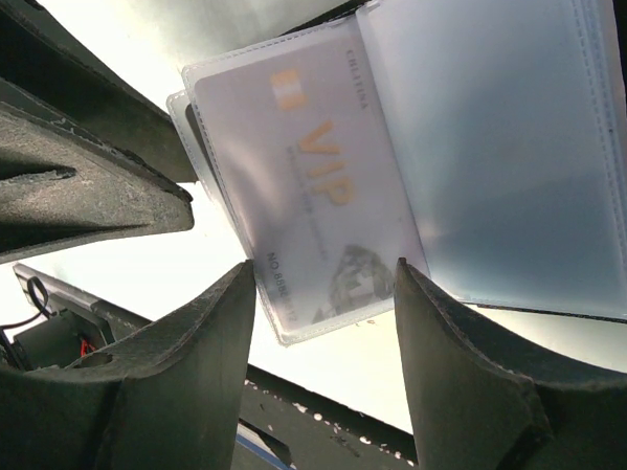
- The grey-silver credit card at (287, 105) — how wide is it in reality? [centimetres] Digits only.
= 5.4
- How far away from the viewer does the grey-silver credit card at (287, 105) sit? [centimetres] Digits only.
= 13.6
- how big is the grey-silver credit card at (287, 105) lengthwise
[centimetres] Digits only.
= 9.0
